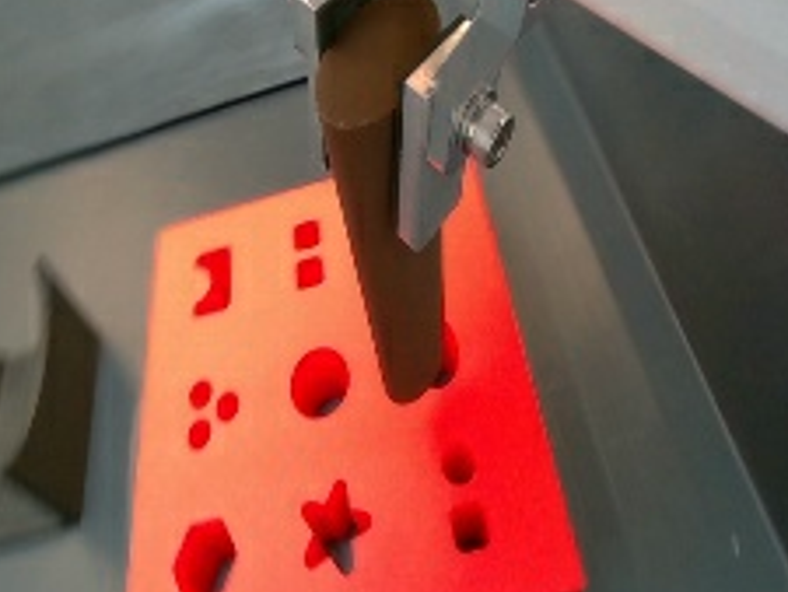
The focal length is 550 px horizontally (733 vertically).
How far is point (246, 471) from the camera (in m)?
0.306
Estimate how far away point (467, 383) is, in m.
0.305
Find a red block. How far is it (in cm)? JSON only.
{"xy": [292, 520], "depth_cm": 28.9}
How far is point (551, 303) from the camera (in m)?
0.372
